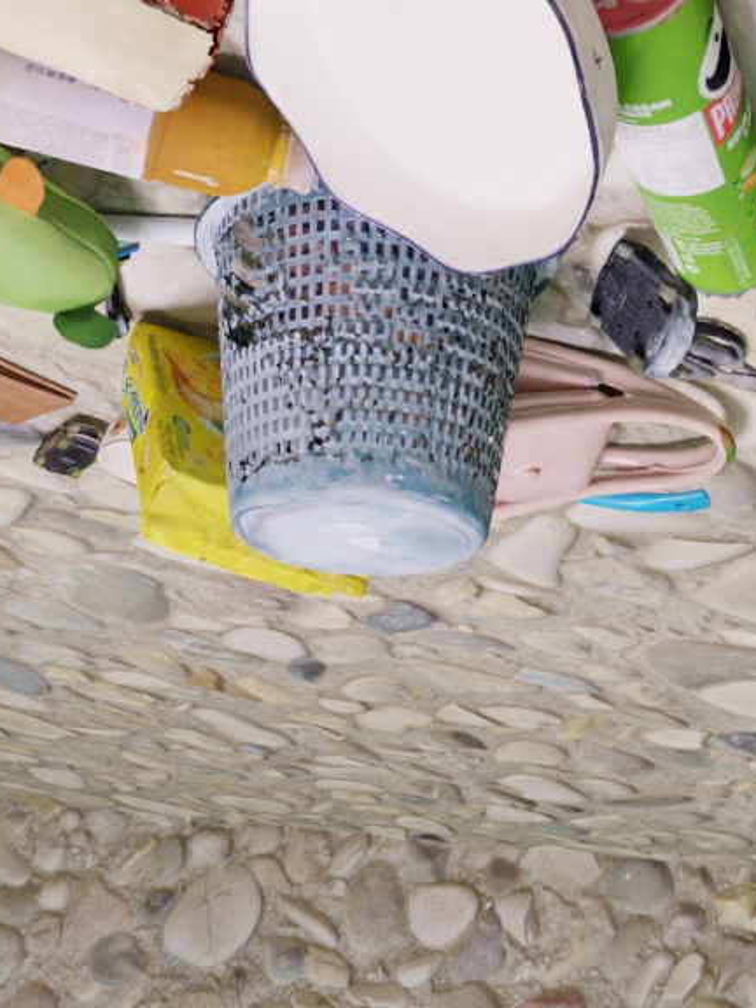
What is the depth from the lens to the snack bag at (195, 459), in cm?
110.0
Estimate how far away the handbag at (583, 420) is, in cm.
115.7
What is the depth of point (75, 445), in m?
1.353
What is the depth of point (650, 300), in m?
0.908
